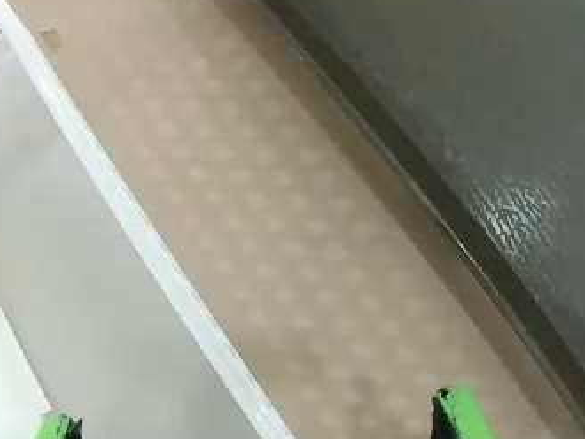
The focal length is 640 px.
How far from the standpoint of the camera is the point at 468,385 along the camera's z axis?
24.0cm

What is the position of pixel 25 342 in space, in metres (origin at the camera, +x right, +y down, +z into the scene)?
(-0.112, 0.052, 0.252)

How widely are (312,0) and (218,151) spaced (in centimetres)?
7.6

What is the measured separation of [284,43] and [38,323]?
0.516 ft

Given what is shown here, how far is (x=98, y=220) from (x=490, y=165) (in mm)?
161

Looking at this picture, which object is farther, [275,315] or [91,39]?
[91,39]

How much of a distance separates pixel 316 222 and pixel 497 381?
0.314 ft

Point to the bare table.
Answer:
(247, 161)

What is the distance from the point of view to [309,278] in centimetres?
24.9

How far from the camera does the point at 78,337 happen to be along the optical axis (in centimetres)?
25.2

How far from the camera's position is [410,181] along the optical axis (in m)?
0.224

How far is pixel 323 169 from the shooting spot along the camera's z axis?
25.5 cm

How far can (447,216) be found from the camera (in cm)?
23.2

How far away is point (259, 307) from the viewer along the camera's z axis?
9.80 inches

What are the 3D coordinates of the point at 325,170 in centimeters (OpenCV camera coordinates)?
(1.3, -1.9, 25.5)

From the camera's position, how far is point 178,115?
262 mm
